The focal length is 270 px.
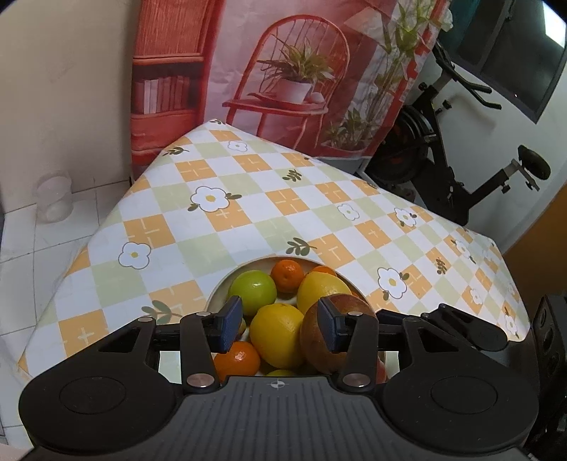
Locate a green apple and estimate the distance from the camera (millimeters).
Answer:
[252, 291], 246 millimeters

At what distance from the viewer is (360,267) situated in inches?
14.77

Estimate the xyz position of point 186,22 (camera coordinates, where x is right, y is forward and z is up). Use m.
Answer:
(-0.226, 0.459, 0.531)

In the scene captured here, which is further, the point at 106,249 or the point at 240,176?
the point at 240,176

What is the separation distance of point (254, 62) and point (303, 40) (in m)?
0.183

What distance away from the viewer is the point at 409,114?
3.985 ft

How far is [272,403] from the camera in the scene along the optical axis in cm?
5.3

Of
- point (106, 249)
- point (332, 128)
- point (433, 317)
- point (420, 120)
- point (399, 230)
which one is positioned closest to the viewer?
point (433, 317)

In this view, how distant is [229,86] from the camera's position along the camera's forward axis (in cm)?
68.7

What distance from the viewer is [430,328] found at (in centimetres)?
8.4

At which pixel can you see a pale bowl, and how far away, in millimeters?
(220, 287), 258 millimeters

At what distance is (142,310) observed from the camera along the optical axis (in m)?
0.240

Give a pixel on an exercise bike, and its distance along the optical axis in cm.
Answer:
[438,182], 122.1 cm

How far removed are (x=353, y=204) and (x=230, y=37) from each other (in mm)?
555

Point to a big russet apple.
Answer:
(315, 336)

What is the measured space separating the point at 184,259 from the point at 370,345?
0.260m

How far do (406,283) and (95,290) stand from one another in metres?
0.427

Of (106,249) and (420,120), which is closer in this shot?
(106,249)

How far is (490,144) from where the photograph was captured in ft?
3.560

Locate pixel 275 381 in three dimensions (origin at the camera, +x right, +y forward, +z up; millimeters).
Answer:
(-1, 61, -36)

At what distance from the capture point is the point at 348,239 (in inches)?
16.05
